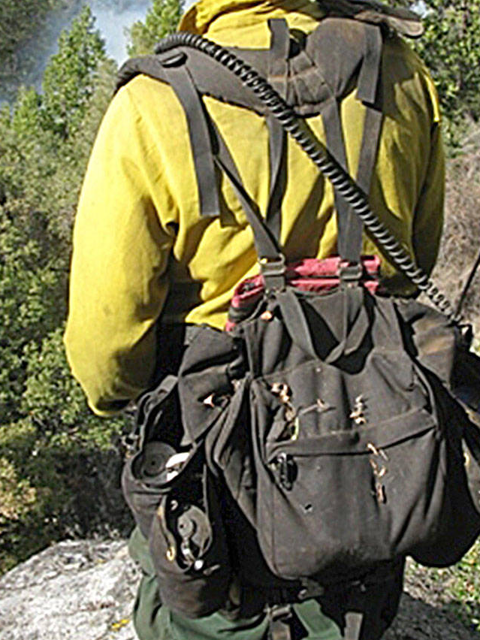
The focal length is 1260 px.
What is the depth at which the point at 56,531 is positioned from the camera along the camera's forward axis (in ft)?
71.0

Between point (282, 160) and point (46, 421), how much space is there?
19938mm

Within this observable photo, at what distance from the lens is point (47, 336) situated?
2211 cm

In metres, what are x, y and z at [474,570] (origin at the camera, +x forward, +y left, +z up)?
(6.86, -1.27, -1.35)

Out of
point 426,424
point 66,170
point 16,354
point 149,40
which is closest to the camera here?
point 426,424

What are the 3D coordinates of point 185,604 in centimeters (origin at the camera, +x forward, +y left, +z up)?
(288, 12, -64)

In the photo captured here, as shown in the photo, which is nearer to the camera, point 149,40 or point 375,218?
point 375,218

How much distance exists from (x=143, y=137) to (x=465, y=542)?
1.19 metres

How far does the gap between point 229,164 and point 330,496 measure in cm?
75

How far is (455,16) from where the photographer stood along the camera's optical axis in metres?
27.5

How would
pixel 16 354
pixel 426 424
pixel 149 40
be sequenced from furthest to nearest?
pixel 149 40 > pixel 16 354 > pixel 426 424

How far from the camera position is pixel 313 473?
2698mm

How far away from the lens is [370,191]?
9.64 ft

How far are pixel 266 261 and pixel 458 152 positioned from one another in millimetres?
23720

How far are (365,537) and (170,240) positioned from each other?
78 centimetres

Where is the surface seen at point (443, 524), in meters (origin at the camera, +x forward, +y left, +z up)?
(2.79, -0.45, -0.45)

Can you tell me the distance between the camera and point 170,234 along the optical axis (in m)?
2.85

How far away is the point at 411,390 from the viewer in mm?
2758

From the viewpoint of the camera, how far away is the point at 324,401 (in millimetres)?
2738

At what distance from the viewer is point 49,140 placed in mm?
32886

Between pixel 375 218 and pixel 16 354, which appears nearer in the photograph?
pixel 375 218

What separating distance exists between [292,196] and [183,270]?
1.03 ft

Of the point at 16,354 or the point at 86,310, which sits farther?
the point at 16,354
